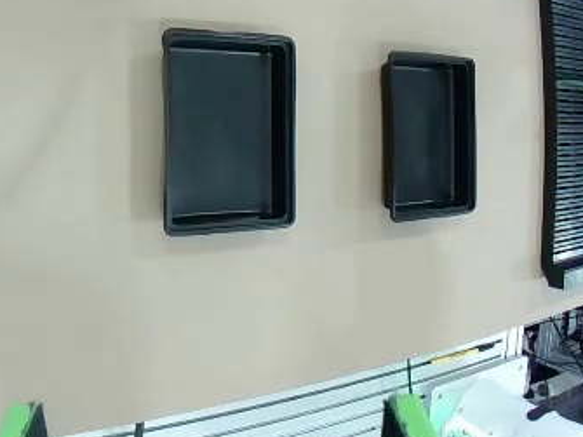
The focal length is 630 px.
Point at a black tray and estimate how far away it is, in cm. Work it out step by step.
Position in the image: (227, 80)
Endpoints: (227, 33), (227, 230)
Size in the image = 230 − 33 = 197 px
Physical size ≈ 18.9 cm
Depth = focal length × physical size / size in the image = 630 × 18.9 / 197 = 60.4 cm
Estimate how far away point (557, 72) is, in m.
0.784
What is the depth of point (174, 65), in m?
0.583
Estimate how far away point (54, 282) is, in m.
0.567
